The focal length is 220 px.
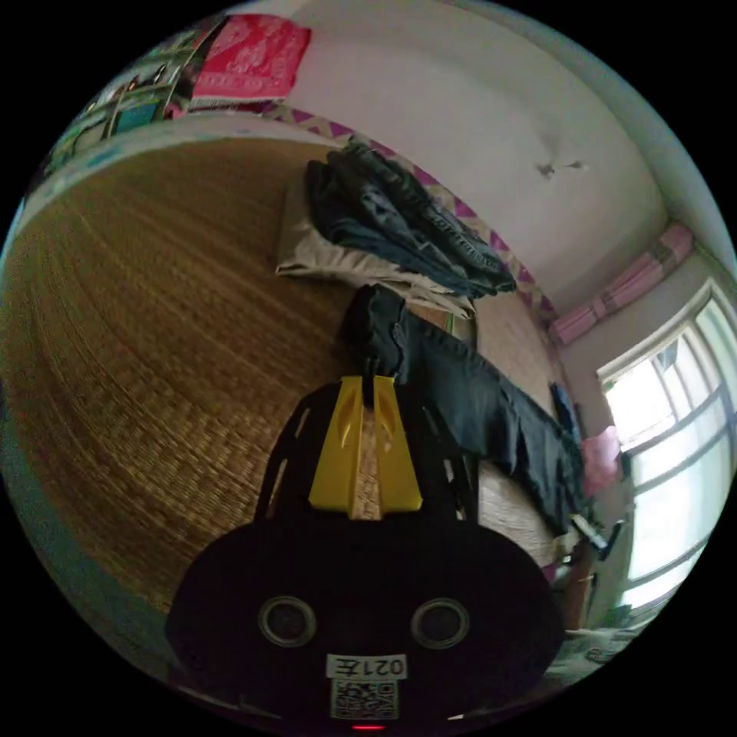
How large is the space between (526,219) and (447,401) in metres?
2.116

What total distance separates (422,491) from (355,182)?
1.115 feet

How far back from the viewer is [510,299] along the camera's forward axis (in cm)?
121.7

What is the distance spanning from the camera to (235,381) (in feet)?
0.532

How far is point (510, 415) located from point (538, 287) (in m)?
2.155

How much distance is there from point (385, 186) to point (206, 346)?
0.295 meters

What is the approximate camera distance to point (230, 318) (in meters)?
0.182

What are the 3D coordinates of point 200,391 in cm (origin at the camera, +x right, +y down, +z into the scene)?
(-13.7, 1.3, 14.2)

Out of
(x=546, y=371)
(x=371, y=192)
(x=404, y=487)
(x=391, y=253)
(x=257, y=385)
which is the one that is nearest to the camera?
(x=404, y=487)

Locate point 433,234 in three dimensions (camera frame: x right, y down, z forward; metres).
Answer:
(0.098, -0.225, 0.301)

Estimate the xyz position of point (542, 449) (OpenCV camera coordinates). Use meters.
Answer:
(0.485, 0.212, 0.489)

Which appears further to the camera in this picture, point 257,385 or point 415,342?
point 415,342

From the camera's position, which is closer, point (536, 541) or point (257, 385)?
point (257, 385)

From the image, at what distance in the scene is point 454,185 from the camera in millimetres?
1315

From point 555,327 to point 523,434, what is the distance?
83.38 inches

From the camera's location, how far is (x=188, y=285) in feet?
0.550

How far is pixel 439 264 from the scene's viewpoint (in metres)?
0.342

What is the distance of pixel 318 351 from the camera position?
223 mm

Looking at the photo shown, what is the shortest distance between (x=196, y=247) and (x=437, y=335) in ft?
1.216

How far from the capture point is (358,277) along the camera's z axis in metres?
0.279

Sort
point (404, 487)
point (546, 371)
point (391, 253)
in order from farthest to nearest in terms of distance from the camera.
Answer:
point (546, 371) > point (391, 253) > point (404, 487)

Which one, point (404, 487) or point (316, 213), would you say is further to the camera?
point (316, 213)

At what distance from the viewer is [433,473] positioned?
7.0cm
